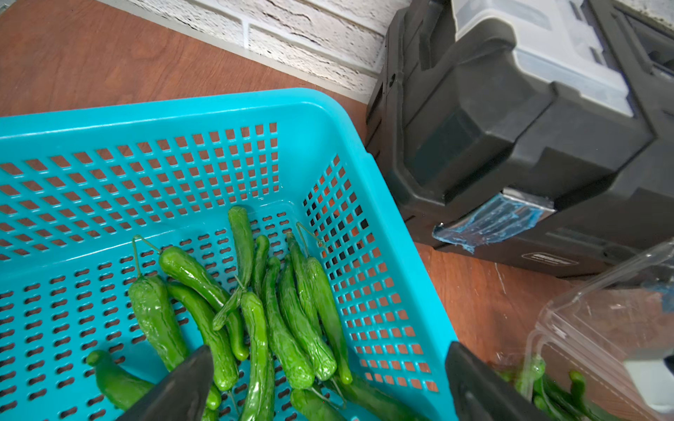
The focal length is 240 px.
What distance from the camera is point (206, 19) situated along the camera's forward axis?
31.4 centimetres

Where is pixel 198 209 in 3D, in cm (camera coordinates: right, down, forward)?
(-12.1, -0.6, 21.3)

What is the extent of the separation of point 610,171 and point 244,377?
280 mm

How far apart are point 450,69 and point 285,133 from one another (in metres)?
0.119

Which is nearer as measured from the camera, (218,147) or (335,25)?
(218,147)

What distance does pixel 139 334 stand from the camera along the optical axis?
0.186 meters

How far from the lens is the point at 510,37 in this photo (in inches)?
4.79

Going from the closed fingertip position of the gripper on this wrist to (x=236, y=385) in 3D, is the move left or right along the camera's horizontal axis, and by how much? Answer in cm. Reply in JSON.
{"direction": "left", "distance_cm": 7.8}

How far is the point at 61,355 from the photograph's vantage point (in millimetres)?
174

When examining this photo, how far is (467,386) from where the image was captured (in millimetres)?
80

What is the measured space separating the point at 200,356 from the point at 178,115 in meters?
0.130

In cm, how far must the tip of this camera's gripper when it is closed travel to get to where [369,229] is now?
8.8

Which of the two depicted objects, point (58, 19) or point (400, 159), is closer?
point (400, 159)

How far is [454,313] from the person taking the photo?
260 mm

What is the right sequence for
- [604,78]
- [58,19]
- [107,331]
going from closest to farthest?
1. [604,78]
2. [107,331]
3. [58,19]

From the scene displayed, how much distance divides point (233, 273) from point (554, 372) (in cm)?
36.3

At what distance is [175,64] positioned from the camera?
0.929 ft

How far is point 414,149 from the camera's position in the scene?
0.157 m

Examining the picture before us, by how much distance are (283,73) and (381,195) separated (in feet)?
0.816

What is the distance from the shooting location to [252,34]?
1.051 ft

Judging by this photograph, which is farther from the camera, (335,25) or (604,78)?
(335,25)

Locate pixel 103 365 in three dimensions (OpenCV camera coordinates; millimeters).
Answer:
(-162, 98, 166)

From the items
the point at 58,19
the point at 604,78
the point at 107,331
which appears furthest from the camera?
the point at 58,19

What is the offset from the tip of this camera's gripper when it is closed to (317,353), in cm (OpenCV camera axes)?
(-1.2, 4.7, 8.3)

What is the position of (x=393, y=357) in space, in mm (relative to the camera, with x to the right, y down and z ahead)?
(45, 96, 172)

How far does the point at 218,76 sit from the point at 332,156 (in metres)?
0.211

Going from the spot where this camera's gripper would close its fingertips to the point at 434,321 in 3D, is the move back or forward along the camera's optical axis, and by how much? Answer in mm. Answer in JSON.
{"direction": "forward", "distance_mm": 48}
